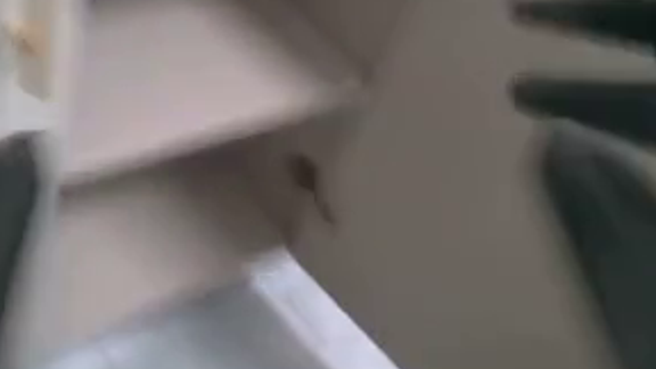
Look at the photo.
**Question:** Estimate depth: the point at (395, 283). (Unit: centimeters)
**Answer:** 88.7 cm

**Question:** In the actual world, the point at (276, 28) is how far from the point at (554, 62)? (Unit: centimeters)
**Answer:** 29.0 cm

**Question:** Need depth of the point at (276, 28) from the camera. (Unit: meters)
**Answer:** 0.793 m

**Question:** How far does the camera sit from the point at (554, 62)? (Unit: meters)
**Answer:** 0.652 m

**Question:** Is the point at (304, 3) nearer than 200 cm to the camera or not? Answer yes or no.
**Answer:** yes

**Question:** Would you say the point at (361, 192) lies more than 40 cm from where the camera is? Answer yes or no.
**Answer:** yes

